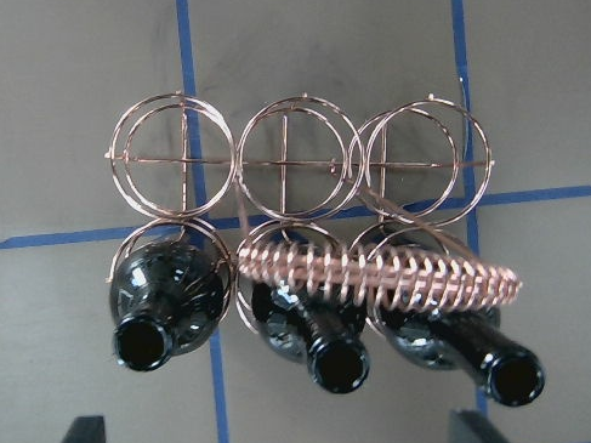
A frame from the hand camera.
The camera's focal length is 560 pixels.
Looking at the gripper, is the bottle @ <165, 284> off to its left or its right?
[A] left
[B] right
A
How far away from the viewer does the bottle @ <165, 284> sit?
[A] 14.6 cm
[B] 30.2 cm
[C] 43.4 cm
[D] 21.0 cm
B
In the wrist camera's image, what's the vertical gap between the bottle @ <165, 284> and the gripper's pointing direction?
0.9 cm up
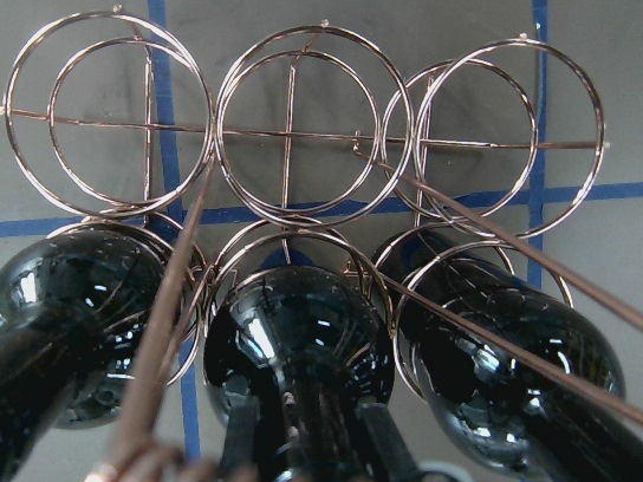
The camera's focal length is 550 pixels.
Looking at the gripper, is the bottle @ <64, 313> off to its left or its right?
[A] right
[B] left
B
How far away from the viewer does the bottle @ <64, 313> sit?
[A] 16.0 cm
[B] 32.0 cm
A
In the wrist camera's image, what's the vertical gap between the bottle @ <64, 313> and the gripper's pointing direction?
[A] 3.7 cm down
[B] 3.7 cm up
B
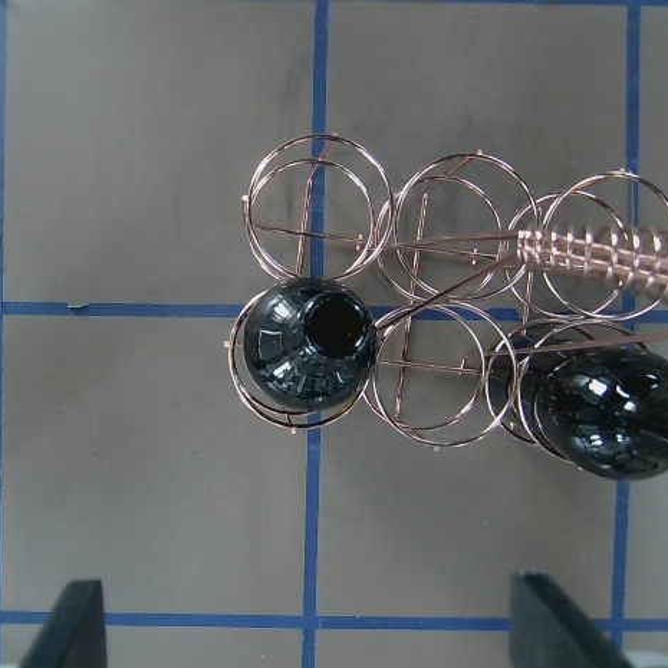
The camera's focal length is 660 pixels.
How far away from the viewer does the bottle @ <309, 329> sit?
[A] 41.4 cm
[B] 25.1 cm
B
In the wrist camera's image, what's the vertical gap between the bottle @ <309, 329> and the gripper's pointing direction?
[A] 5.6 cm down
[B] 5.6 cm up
B
